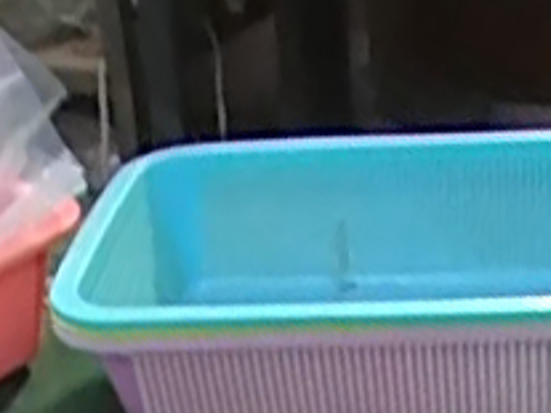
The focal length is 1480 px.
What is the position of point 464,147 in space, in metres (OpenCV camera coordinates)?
(0.091, -0.028, 0.710)

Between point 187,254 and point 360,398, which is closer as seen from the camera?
point 360,398

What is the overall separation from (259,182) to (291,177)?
1.6 cm

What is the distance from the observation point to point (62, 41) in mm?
1865

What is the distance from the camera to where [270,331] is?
0.586m

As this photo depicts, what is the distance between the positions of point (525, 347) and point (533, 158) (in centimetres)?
14.5

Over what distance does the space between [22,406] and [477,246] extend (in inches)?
8.98

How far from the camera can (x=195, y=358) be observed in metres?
0.600

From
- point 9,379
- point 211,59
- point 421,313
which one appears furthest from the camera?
point 211,59

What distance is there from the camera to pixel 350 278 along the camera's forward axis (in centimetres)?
73.0

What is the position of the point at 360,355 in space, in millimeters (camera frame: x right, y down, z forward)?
(34, 60, 589)

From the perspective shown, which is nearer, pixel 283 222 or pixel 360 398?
pixel 360 398

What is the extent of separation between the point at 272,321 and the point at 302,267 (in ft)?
0.472

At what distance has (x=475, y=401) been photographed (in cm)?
60.5

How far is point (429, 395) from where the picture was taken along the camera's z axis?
0.605m

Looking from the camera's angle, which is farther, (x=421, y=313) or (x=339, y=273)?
(x=339, y=273)

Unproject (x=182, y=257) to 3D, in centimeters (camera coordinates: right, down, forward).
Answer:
(-4.6, 2.5, 73.1)

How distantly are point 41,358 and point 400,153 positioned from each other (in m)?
0.199

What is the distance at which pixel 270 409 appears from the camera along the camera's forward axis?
0.615 meters

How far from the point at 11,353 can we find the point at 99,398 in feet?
0.207

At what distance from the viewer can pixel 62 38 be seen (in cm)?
186.5

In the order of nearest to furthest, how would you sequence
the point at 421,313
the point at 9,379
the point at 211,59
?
the point at 421,313
the point at 9,379
the point at 211,59

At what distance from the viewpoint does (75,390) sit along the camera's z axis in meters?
0.670
